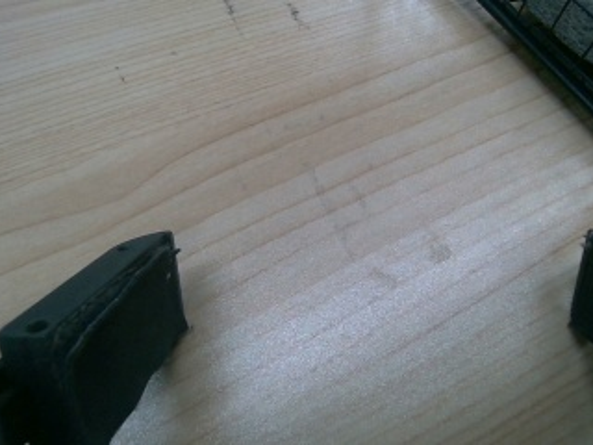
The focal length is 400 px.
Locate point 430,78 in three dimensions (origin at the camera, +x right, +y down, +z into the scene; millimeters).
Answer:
(45, -48, 132)

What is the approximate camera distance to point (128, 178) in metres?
0.123

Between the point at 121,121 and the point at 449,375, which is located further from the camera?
the point at 121,121

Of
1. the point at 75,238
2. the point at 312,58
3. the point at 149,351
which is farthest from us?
the point at 312,58

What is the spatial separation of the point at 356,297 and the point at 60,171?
0.095 meters

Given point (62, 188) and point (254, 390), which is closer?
point (254, 390)

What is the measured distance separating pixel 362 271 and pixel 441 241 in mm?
23

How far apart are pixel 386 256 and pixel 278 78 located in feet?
0.236

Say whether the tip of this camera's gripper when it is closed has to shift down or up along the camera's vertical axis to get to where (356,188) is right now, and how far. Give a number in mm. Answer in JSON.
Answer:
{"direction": "up", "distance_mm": 17}

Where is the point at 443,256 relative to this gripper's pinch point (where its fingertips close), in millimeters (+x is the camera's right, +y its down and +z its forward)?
(19, 2, -9)

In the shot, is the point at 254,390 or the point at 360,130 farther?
the point at 360,130

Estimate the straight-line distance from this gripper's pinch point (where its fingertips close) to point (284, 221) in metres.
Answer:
0.025

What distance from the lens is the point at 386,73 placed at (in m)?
0.134

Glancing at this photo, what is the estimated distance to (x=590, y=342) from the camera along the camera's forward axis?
8.9 centimetres

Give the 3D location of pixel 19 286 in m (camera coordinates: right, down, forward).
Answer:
(-0.071, 0.017, 0.110)

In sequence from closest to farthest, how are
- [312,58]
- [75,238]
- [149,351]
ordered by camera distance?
[149,351]
[75,238]
[312,58]

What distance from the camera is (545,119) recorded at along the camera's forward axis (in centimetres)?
12.0

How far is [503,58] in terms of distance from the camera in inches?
5.25

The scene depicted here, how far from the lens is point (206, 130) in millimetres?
129

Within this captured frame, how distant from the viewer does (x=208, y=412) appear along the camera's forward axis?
0.304 ft

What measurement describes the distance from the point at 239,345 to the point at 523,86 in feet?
0.394

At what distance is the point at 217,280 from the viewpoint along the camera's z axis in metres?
0.107

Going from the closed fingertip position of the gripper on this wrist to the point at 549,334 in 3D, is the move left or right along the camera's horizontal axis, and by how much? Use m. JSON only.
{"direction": "right", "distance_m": 0.041}

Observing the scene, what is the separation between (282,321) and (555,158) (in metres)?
0.093

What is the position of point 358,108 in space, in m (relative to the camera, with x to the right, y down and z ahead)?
(0.020, -0.037, 0.128)

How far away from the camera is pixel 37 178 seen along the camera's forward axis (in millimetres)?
125

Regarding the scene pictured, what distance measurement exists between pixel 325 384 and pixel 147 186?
0.246 feet
